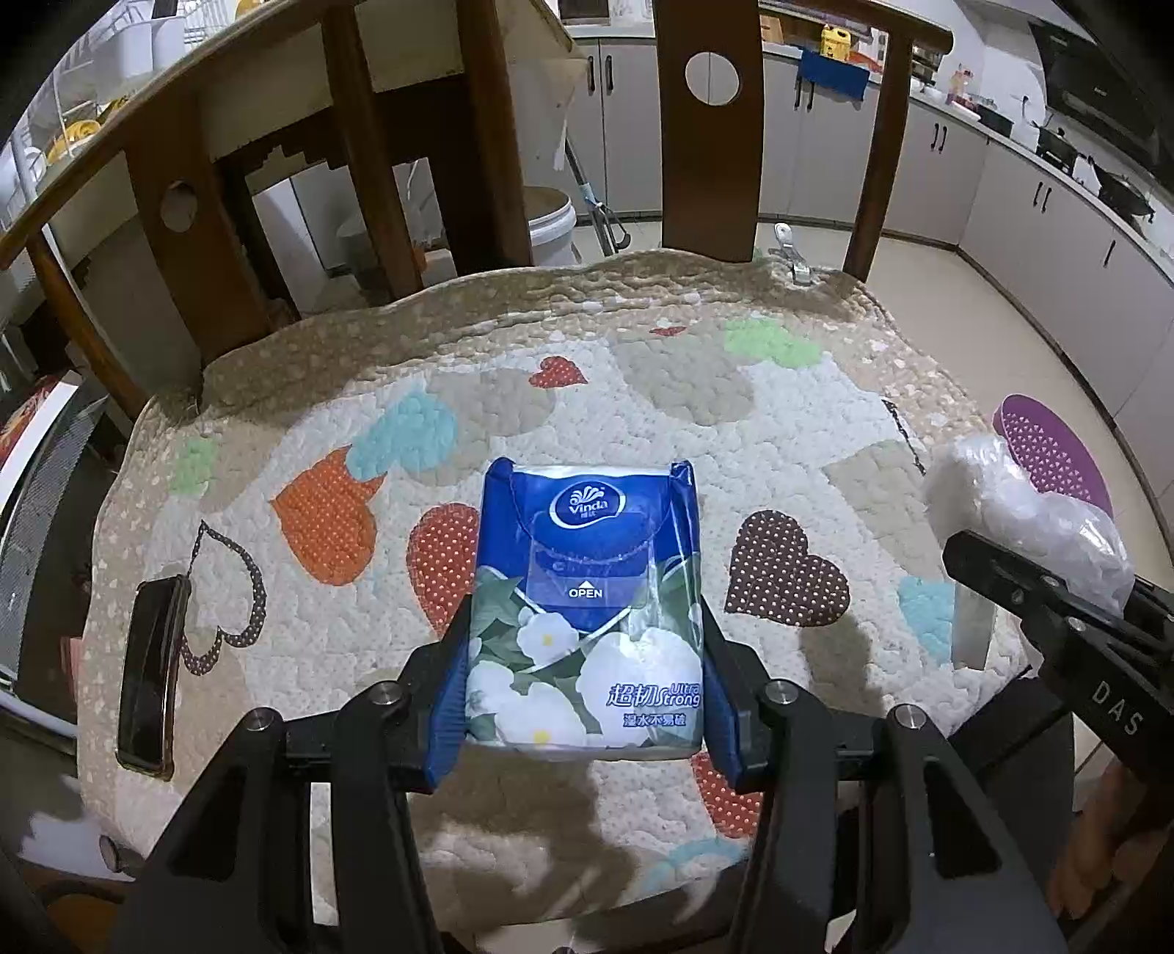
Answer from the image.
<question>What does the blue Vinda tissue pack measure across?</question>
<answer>I'd put it at 5.1 cm.</answer>
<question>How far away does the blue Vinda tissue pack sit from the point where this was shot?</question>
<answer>The depth is 9.2 cm.</answer>
